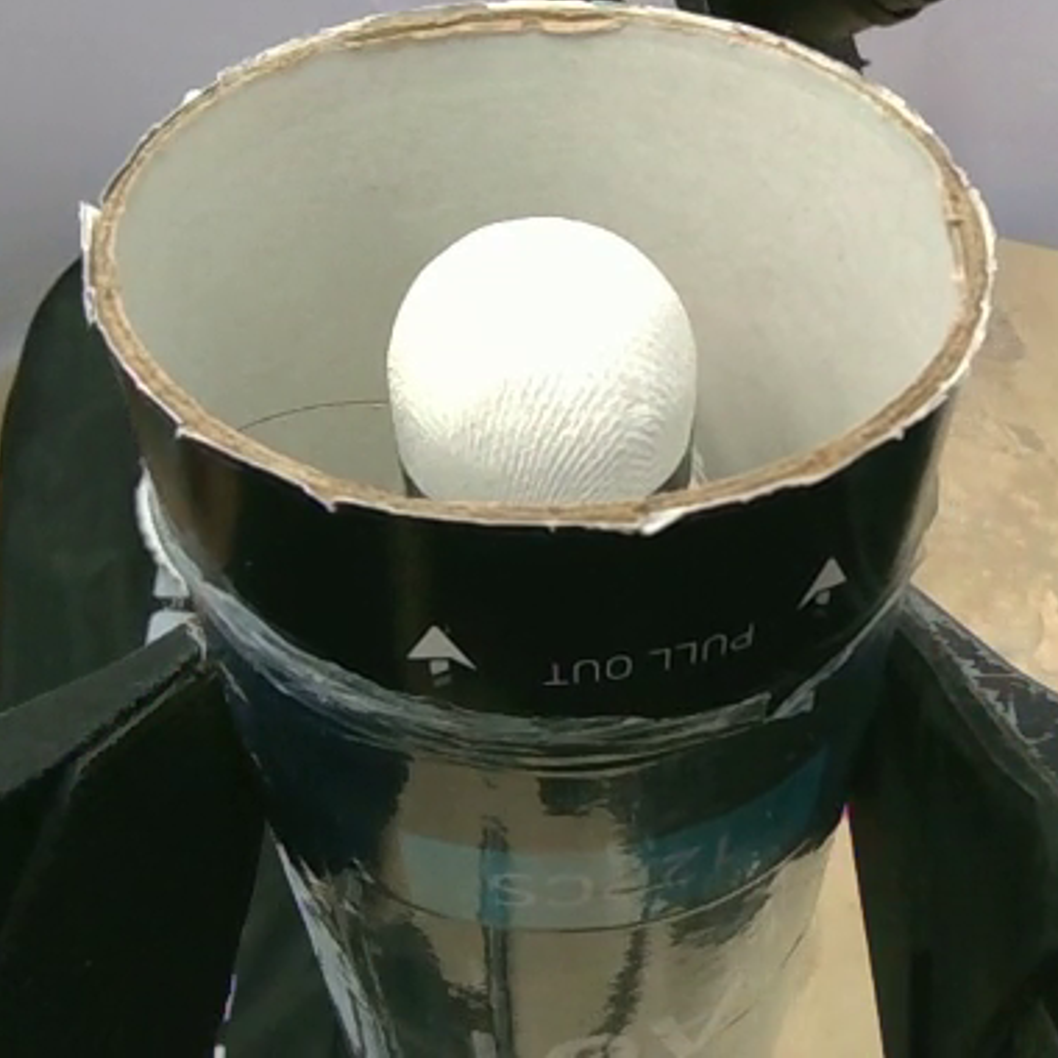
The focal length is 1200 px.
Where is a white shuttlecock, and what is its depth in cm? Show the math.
Pixel: (544, 335)
Edges: (388, 360), (694, 360)
Size in the image = 694 - 388 = 306 px
Real size ≈ 2.5 cm
Distance from the camera = focal length × real size / size in the image = 1200 × 2.5 / 306 = 9.8 cm
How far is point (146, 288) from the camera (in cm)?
8.8
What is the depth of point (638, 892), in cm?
10.0
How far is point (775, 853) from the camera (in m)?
0.10
